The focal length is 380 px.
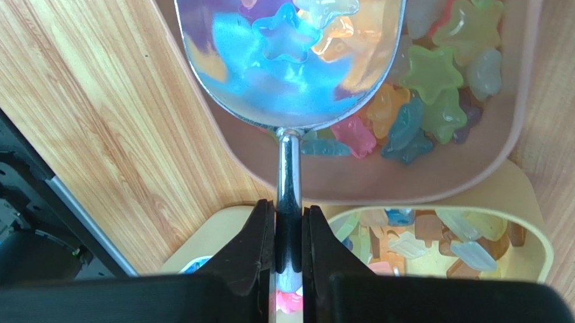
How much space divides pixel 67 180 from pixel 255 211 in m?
0.205

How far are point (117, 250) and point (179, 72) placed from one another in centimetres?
23.2

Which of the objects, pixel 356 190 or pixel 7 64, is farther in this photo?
pixel 7 64

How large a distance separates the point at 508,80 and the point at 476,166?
3.1 centimetres

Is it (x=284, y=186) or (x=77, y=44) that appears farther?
(x=77, y=44)

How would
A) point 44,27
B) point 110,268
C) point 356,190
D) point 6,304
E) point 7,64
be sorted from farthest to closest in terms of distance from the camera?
point 110,268
point 7,64
point 44,27
point 356,190
point 6,304

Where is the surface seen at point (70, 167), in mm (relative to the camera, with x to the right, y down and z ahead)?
(-150, 5, 262)

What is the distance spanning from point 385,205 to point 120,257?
0.292 metres

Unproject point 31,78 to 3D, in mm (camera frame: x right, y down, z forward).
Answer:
(-140, -45, 208)

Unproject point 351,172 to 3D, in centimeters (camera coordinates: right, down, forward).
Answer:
(2.8, 0.5, 16.3)

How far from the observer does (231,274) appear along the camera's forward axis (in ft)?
0.262

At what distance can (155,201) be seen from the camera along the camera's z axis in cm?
26.8

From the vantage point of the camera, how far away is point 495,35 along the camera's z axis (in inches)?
4.68

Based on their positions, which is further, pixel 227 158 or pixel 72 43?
pixel 227 158

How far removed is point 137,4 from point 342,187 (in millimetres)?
117

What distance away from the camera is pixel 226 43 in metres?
0.115

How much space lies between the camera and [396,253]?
23.5 cm

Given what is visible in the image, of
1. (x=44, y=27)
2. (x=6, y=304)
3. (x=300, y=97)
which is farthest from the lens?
(x=44, y=27)

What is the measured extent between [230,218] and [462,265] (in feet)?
0.485

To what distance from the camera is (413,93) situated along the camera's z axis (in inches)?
5.54

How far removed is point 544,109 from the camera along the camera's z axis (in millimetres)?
153

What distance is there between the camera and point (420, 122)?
0.483ft

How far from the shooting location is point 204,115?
0.654ft
